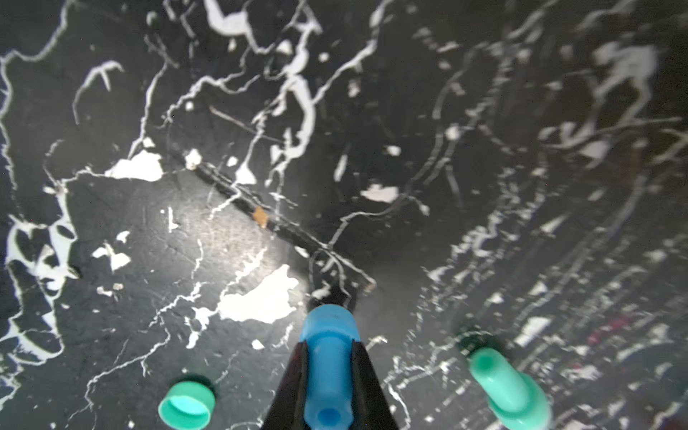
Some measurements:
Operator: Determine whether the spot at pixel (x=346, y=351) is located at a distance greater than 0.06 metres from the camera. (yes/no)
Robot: Yes
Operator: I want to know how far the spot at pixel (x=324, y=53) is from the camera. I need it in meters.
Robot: 0.087 metres
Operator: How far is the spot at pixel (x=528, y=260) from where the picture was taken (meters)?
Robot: 0.117 metres
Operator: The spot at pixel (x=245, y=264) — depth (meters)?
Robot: 0.111 metres
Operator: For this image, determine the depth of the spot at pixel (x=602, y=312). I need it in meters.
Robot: 0.129 metres
